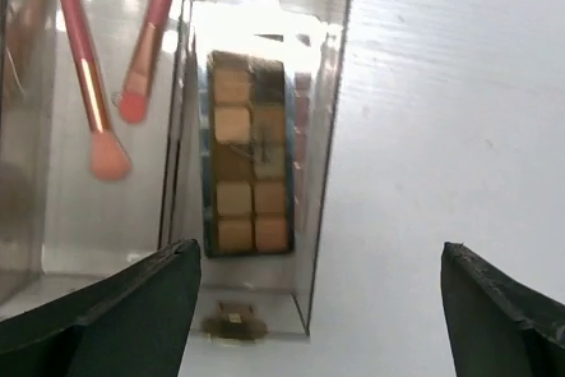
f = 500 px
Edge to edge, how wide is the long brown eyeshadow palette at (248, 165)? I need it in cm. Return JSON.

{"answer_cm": 4.9}

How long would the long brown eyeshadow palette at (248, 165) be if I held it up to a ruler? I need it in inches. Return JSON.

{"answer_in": 4.4}

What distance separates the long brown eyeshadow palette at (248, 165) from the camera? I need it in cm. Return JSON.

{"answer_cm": 28.2}

